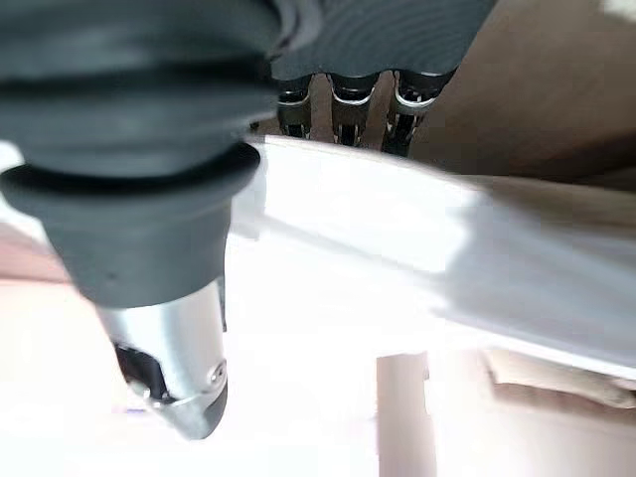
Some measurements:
depth of the spot at column 146, row 395
Answer:
Approx. 17.9 cm.
So how far away from us is the spot at column 104, row 100 in this picture?
Answer:
Approx. 9.6 cm.
Does the spot at column 138, row 39 lie farther from the camera than the spot at column 244, row 42?
Answer:
No.
Does the camera see the spot at column 120, row 311 from a shorter distance than the spot at column 190, row 415?
Answer:
Yes.
What's the depth of the spot at column 195, row 105 in this frame?
Answer:
Approx. 10.8 cm.
